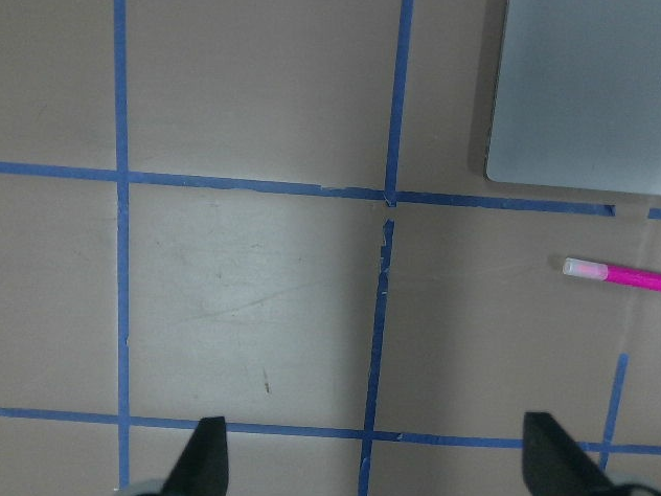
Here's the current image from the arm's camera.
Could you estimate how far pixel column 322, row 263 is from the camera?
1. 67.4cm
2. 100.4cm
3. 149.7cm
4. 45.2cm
4
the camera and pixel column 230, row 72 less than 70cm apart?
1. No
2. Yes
2
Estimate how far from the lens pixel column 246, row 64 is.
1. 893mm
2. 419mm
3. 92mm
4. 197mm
2
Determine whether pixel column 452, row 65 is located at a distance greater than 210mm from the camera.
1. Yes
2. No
1
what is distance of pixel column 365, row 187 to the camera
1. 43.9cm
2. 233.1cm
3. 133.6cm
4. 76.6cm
1
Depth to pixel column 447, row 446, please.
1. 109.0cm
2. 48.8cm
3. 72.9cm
2
